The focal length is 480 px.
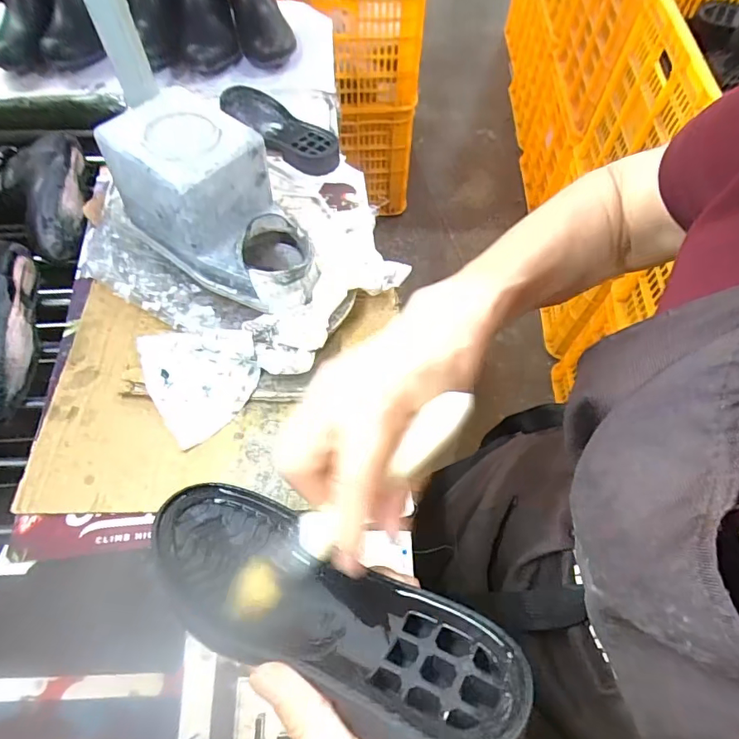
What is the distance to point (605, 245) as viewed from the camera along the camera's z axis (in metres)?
0.33

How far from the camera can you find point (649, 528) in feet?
0.57

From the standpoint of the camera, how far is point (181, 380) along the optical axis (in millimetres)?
434

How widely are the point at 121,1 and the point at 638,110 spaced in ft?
3.14

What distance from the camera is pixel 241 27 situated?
2.263 feet

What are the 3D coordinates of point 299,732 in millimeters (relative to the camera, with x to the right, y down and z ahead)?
(-27, 140, 186)

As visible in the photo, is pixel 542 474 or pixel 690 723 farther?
pixel 542 474

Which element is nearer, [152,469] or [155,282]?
[152,469]

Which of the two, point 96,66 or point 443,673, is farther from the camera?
point 96,66

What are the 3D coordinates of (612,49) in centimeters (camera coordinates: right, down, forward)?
(53.3, -70.2, 105.9)

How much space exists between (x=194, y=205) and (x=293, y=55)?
1.444 feet

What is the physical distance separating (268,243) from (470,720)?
423mm

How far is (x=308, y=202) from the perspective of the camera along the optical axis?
0.53 meters

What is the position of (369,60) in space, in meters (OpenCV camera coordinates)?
(-0.001, -0.750, 1.171)

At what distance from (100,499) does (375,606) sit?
28.4cm

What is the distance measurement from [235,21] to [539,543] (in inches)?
30.50

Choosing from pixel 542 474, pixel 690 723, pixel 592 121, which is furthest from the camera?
pixel 592 121

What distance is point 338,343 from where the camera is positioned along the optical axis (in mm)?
467

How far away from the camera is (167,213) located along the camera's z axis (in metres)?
0.42

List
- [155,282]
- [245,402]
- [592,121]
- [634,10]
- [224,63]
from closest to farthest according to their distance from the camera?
[245,402], [155,282], [224,63], [634,10], [592,121]

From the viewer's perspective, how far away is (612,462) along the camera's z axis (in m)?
0.20

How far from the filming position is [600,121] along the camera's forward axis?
1083 mm

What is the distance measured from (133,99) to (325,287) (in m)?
0.35
